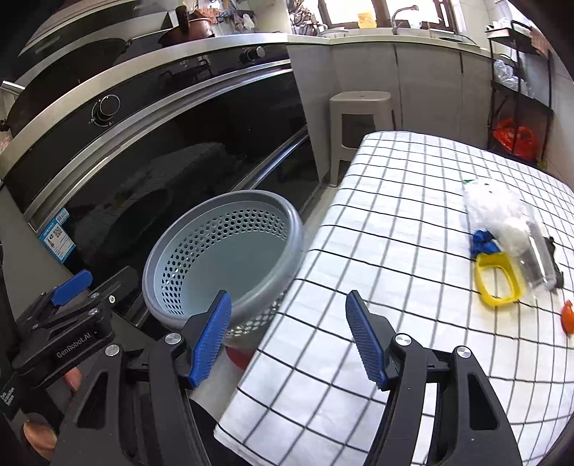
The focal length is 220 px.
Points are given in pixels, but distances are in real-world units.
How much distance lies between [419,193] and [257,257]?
345 mm

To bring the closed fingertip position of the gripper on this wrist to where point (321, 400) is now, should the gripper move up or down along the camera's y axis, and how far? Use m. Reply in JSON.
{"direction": "down", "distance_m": 0.099}

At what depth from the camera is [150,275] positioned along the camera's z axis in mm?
304

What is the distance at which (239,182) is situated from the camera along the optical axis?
0.578 m

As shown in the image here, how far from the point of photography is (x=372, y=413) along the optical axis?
0.136 m

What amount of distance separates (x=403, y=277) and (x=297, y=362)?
145 mm

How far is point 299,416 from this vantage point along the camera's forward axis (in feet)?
0.493

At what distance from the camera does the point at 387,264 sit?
238 mm

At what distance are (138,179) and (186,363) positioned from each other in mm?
407

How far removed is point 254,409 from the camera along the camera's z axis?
0.530 ft

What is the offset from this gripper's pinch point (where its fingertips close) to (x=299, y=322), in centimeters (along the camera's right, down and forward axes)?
(1.1, 4.4, 8.8)

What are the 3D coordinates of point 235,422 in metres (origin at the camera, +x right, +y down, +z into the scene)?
(-0.049, 0.167, 0.154)

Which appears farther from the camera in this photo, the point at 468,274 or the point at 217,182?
the point at 217,182

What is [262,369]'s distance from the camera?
19.0 centimetres

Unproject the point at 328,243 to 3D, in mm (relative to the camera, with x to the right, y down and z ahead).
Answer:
(52, -2, 282)

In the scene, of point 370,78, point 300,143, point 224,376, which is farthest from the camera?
point 370,78

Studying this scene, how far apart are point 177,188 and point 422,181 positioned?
48.5cm

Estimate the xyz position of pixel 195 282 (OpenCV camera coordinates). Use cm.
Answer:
(-18.6, 7.6, 41.2)

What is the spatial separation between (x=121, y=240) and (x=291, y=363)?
377 millimetres

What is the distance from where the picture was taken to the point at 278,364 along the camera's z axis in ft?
0.625

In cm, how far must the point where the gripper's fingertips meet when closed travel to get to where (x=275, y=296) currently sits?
11.3

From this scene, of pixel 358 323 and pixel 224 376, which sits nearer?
pixel 358 323

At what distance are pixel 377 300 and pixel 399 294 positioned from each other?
2.6cm

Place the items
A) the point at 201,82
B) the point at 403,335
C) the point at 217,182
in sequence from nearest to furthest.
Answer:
the point at 403,335 < the point at 201,82 < the point at 217,182

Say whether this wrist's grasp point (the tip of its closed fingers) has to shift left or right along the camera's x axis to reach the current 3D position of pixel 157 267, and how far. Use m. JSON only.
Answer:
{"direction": "left", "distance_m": 0.224}

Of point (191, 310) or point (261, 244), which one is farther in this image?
point (261, 244)

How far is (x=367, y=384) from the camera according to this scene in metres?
0.157
